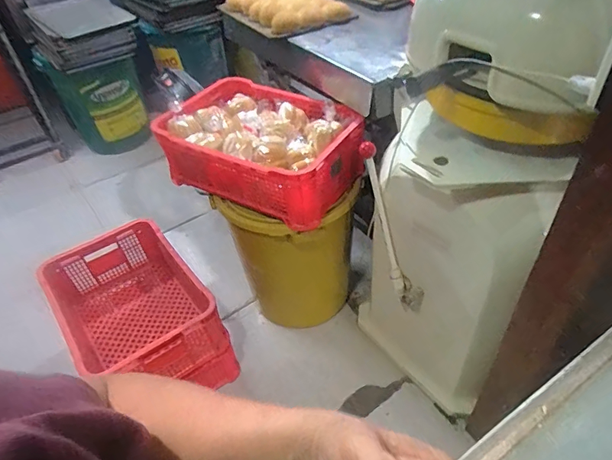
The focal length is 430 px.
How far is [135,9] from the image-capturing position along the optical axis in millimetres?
2066

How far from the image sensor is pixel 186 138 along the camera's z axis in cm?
116.4

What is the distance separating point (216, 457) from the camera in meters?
0.301

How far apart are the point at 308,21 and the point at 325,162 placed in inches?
19.49

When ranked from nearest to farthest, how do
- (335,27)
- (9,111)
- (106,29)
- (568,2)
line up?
(568,2)
(335,27)
(106,29)
(9,111)

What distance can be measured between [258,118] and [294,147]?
0.548ft

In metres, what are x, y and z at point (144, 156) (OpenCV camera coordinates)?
(-0.811, -0.370, 2.231)

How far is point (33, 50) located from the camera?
6.244ft

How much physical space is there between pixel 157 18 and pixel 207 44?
0.301 m

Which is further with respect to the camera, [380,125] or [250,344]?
[250,344]

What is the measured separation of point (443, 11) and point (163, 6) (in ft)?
5.279

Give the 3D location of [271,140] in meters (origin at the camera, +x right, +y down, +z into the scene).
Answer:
(-0.087, -0.229, 1.116)

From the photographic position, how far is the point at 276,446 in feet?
0.975

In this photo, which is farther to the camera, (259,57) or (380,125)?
(259,57)

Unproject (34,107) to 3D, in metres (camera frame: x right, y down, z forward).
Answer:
(-1.287, -0.579, 2.136)

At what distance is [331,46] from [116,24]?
107.6 centimetres

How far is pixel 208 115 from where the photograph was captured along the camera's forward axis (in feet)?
4.014

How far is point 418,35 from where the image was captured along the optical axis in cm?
78.1

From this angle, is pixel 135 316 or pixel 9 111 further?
pixel 9 111

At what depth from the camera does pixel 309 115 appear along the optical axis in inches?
47.36

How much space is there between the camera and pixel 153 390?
0.339m

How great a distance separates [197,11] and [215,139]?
1204mm

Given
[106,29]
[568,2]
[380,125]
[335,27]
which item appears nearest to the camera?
[568,2]
